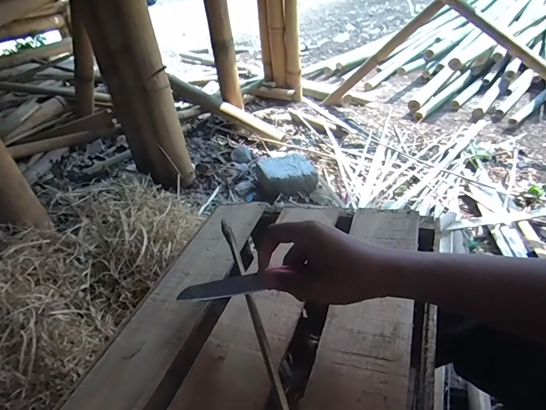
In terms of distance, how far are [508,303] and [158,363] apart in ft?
1.183

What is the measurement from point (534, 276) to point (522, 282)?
0.45 inches

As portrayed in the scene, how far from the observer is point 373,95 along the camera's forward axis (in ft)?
7.145

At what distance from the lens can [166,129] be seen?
4.237 feet

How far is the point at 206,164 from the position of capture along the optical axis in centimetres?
157.7

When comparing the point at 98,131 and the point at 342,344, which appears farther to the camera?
the point at 98,131

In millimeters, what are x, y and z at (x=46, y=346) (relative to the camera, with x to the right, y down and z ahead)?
(-451, 282, 724)

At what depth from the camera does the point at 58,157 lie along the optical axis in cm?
165.9

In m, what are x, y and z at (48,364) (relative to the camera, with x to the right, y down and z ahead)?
(-0.442, 0.315, 0.717)

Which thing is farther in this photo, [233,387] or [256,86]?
[256,86]

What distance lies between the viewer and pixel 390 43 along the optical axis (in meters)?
1.752

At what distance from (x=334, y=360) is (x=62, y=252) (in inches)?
34.72

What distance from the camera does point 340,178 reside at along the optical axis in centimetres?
146.1

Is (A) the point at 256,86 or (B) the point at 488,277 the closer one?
(B) the point at 488,277

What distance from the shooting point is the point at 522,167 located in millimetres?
1451

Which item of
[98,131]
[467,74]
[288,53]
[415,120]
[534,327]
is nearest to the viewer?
[534,327]

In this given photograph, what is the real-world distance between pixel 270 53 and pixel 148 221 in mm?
1359

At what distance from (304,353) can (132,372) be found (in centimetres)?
40.7

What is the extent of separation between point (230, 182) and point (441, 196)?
78.8 cm

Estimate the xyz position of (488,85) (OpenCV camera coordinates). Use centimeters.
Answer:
(124.6, -68.8, 207.8)

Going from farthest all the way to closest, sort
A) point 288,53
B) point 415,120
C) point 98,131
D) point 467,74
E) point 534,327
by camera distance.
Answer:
point 467,74 → point 288,53 → point 415,120 → point 98,131 → point 534,327

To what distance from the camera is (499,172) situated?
4.658ft

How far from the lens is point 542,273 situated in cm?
32.3
